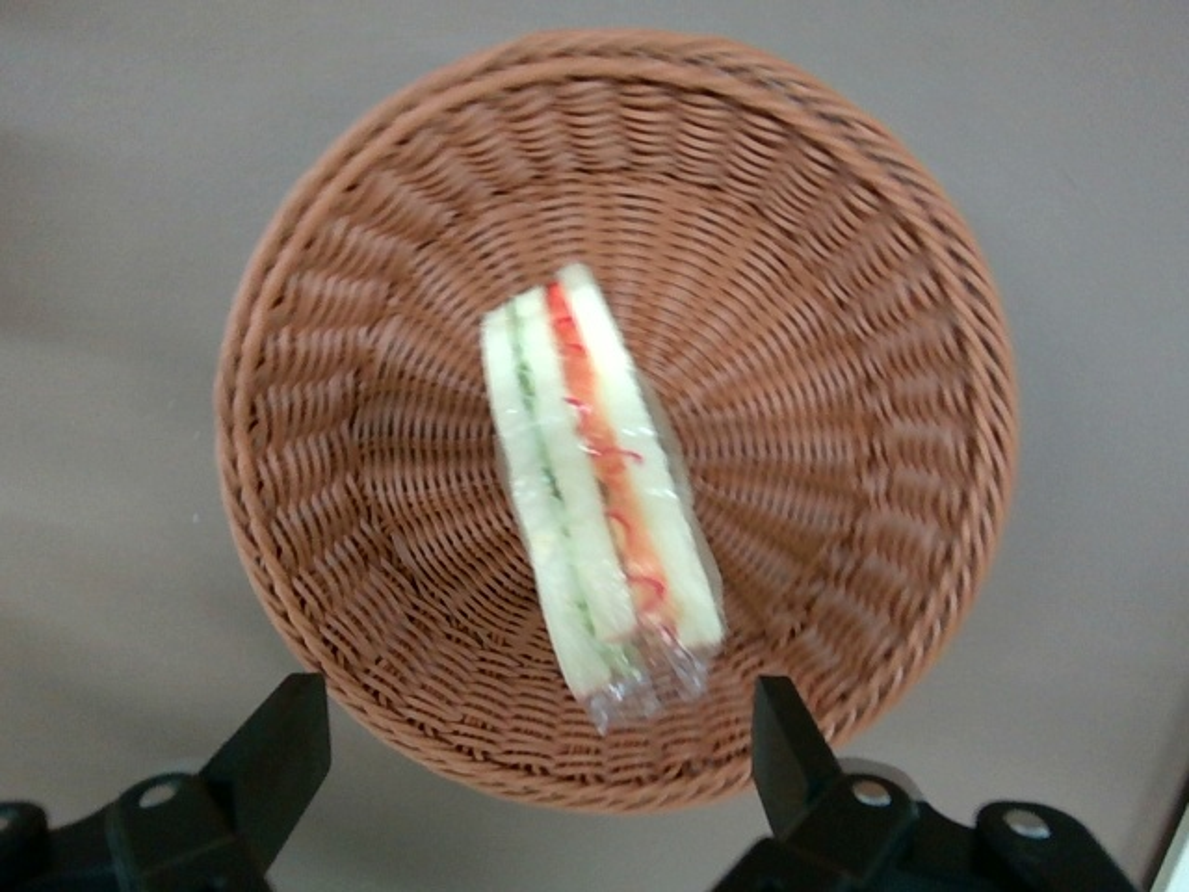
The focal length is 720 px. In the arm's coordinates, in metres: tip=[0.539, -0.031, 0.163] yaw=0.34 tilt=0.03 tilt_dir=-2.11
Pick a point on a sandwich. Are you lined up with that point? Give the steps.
Sandwich: pixel (595, 502)
Where the gripper would land: (559, 609)
Gap right in the image ≈ 0.011 m
Gap up in the image ≈ 0.027 m
Image right, in the arm's axes = (cos(yaw), sin(yaw)) = (cos(0.34), sin(0.34)) = (0.943, 0.333)
Image up, in the arm's axes = (-sin(yaw), cos(yaw)) = (-0.333, 0.943)
Move = gap right * image right + gap up * image up = 0.011 * (0.943, 0.333) + 0.027 * (-0.333, 0.943) = (0.001, 0.029) m
New position = tip + move = (0.539, -0.031) + (0.001, 0.029) = (0.540, -0.002) m
Length of the move = sqrt(0.001^2 + 0.029^2) = 0.029 m
Lined up (within 0.02 m)? 0.029 >= 0.02, so no
